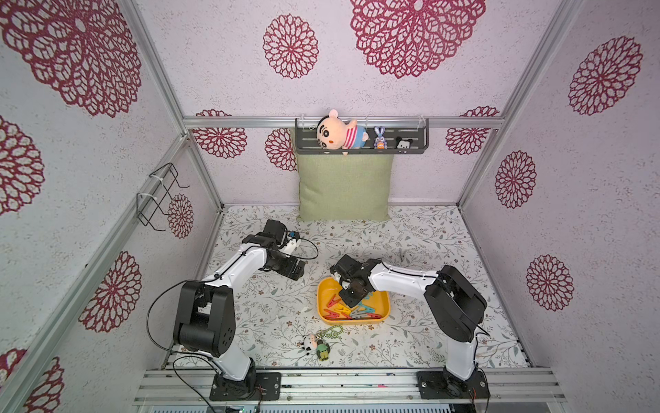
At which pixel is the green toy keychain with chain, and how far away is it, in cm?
(323, 349), 80.8 cm
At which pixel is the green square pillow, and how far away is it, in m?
(333, 187), 1.027 m
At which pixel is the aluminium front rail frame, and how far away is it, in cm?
(520, 386), 77.7 cm
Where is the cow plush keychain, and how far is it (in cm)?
(308, 342), 81.7 cm
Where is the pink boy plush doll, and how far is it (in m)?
(333, 134), 0.858 m
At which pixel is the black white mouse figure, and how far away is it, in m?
(403, 145), 0.935 m
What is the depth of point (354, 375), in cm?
78.5
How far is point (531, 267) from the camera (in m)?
0.86
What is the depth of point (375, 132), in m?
0.95
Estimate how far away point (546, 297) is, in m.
0.81
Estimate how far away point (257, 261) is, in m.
0.62
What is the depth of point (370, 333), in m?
0.86
